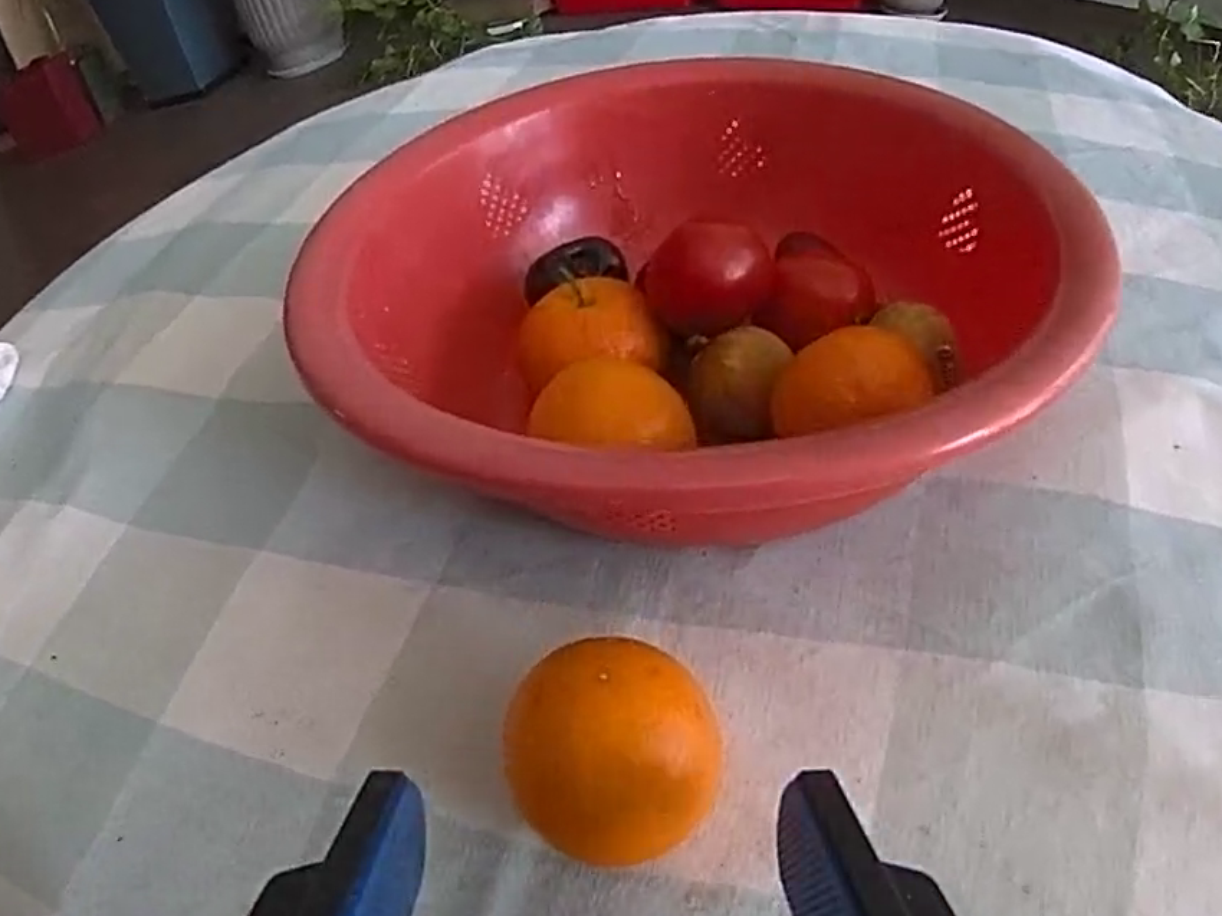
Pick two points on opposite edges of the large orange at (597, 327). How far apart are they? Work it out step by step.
True size: about 3.5 cm
Edge pixels: (517, 345), (653, 315)
Size in pixels = sqrt((653 - 517)^2 + (345 - 315)^2) = 139 px
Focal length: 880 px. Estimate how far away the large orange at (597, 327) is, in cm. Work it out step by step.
Distance from the camera = focal length * true size / size in pixels = 880 * 3.5 / 139 = 22.2 cm
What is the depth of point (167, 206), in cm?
38.8
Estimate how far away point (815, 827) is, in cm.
10.6
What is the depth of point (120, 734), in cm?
19.2
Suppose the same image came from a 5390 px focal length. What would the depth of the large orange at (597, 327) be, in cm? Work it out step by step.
Distance from the camera = focal length * true size / size in pixels = 5390 * 3.5 / 139 = 135.7 cm
